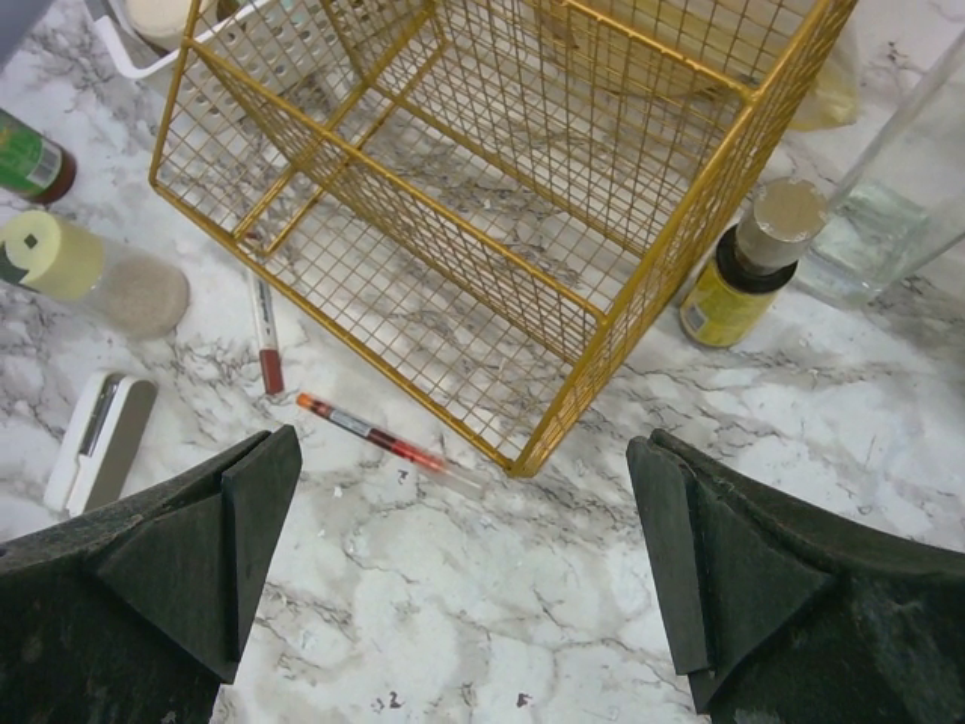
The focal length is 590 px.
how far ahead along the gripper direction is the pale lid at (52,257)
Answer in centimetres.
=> Roughly 18.7 centimetres.
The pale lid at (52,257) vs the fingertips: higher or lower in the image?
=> The pale lid at (52,257) is higher in the image.
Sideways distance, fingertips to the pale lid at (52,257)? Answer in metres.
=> 0.246 metres left, approximately.
